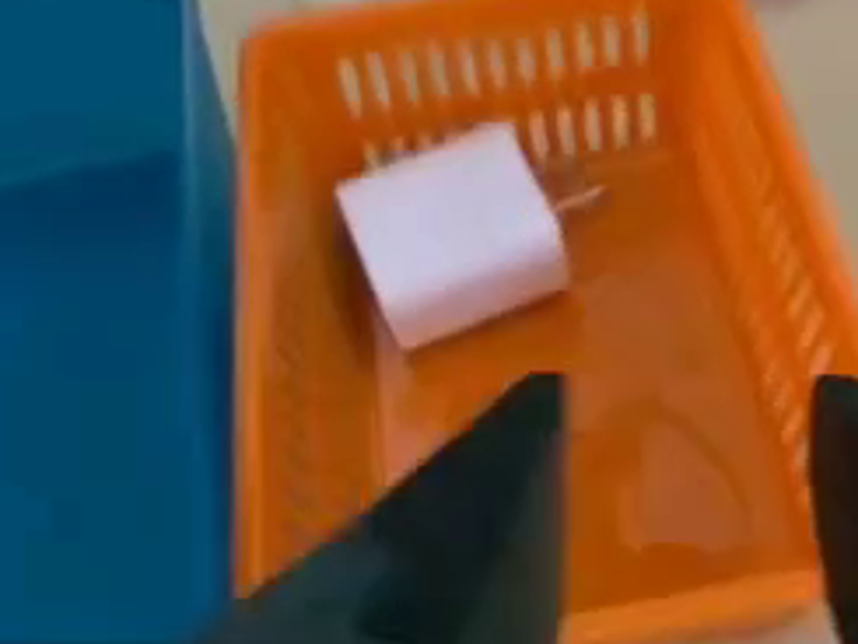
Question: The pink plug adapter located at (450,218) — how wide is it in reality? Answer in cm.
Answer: About 4.3 cm.

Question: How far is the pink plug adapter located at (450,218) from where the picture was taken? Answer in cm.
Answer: About 25.8 cm.

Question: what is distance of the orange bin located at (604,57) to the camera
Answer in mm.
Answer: About 278 mm.

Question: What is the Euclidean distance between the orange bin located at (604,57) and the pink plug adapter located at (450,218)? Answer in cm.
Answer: About 5.7 cm.

